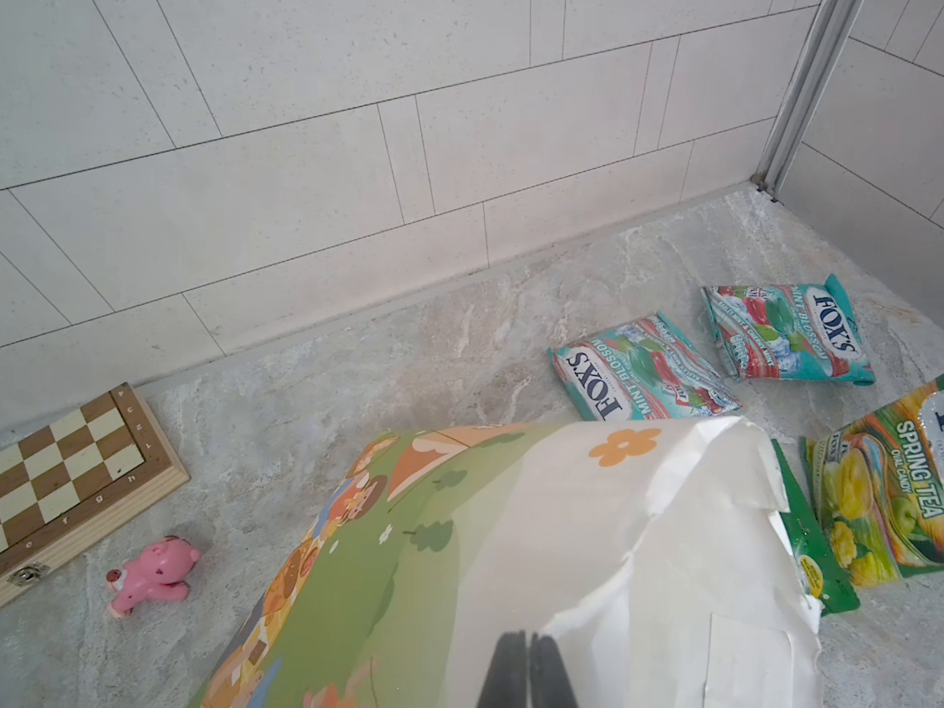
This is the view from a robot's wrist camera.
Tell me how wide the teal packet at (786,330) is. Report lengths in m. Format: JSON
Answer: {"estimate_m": 0.150}
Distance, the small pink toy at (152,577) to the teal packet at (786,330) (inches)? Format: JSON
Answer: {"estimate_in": 23.3}
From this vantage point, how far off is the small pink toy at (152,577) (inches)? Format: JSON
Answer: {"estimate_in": 14.0}
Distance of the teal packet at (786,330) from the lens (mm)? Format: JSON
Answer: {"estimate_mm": 474}
